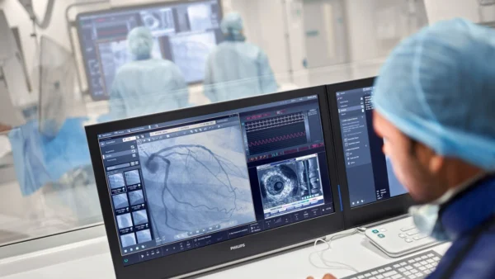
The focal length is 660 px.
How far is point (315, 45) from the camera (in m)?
5.742
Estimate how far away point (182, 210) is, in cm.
250.6
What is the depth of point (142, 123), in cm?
245.3
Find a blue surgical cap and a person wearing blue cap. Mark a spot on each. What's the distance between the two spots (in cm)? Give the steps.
Blue surgical cap: at (140, 42), depth ≈ 480.4 cm
Person wearing blue cap: at (146, 82), depth ≈ 484.6 cm
Difference across the image ≈ 28.8 cm
Depth difference = 484.6 - 480.4 = 4.2 cm
Total distance = √(difference across the image² + depth difference²) = √(28.8² + 4.2²) = 29.1 cm
